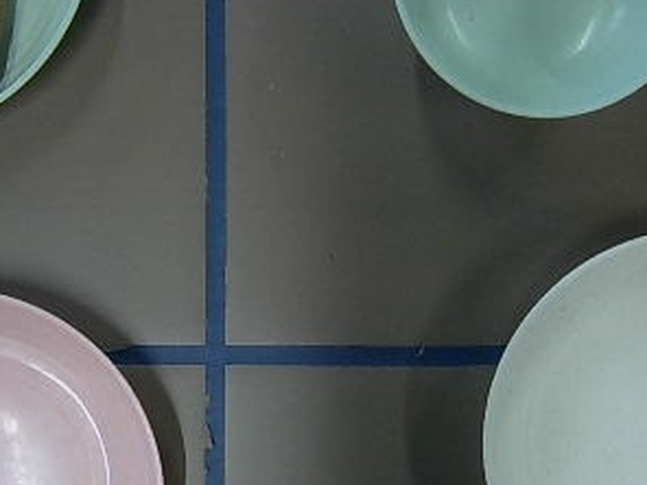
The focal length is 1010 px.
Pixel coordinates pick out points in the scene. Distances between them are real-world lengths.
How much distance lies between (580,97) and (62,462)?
304 mm

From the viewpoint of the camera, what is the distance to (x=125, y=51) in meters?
0.506

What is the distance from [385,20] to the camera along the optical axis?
1.672 ft

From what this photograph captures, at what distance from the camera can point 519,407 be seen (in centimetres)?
48.7

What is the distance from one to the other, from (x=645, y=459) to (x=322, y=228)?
0.196m

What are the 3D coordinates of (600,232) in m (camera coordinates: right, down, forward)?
(0.135, -0.004, 0.509)

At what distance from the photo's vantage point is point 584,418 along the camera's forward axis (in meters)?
0.498

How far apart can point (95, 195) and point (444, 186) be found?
0.567ft

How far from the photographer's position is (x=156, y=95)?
1.659ft

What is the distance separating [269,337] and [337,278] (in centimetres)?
4.5

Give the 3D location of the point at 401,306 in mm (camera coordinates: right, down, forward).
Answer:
(38, 32, 506)

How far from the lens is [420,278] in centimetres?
50.7

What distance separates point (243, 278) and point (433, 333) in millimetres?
99

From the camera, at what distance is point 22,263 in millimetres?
503

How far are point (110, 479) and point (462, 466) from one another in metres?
0.178

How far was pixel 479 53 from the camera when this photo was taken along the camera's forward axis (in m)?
0.503

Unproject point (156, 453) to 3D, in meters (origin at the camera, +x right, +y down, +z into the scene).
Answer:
(-0.083, 0.104, 0.490)

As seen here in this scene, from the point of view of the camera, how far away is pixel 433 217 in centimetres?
50.8
